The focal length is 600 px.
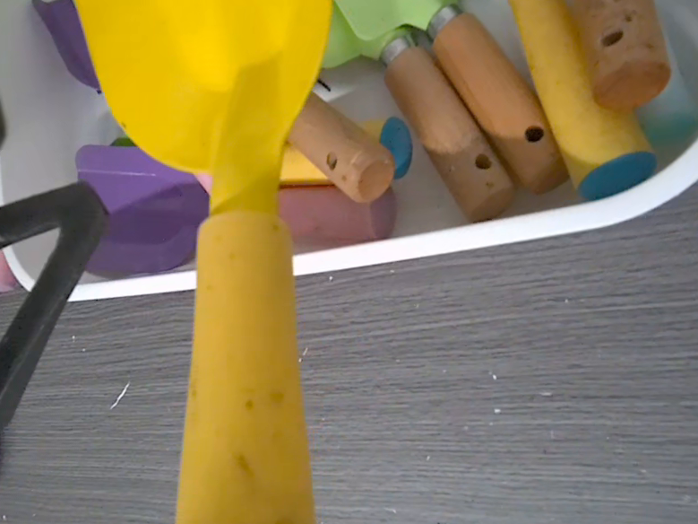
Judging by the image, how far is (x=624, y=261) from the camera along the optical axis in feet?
0.885

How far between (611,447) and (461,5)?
0.627 feet

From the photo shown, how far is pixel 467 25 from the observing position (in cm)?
27.1

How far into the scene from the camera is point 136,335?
0.374 meters

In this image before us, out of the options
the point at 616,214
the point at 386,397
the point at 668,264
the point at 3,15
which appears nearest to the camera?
the point at 616,214

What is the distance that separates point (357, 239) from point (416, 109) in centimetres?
5.9

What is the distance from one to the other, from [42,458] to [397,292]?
294mm

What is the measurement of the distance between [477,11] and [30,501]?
41.9 cm

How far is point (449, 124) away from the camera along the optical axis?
10.44 inches

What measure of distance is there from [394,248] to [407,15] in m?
0.116

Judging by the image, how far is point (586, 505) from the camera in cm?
27.1

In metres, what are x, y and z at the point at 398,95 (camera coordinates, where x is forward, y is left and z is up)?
(0.283, -0.019, 0.069)

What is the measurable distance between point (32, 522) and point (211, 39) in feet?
1.366

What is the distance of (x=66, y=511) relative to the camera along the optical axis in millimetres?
397

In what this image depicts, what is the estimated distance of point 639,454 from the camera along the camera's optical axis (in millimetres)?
265

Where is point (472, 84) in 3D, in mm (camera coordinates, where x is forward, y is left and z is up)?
(265, -48, 68)

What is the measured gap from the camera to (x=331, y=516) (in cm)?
31.7

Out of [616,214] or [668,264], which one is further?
[668,264]

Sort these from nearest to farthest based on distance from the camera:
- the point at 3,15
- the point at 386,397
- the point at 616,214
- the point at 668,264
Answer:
the point at 616,214 → the point at 668,264 → the point at 386,397 → the point at 3,15

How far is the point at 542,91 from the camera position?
24.6 cm

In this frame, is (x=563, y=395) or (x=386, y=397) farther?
(x=386, y=397)

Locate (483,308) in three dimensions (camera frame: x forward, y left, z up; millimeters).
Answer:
(291, -59, -21)
